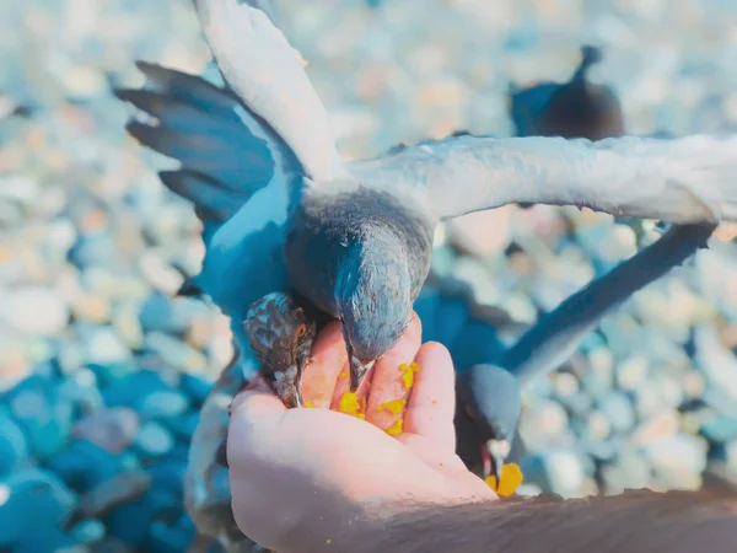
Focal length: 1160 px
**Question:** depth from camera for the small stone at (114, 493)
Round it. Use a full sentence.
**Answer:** The small stone at (114, 493) lies at roughly 1.12 meters from the camera.

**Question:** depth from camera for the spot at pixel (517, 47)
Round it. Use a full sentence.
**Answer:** The spot at pixel (517, 47) lies at roughly 1.50 meters from the camera.

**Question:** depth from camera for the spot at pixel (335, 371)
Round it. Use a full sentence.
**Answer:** The spot at pixel (335, 371) lies at roughly 1.06 meters from the camera.

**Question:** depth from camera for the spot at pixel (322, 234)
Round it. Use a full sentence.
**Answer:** The spot at pixel (322, 234) lies at roughly 1.05 meters from the camera.

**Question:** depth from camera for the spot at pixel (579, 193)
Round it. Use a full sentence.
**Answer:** The spot at pixel (579, 193) lies at roughly 1.15 meters from the camera.

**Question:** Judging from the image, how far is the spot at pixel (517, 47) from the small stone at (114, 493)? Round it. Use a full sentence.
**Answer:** The direct distance between the spot at pixel (517, 47) and the small stone at (114, 493) works out to 0.77 meters.

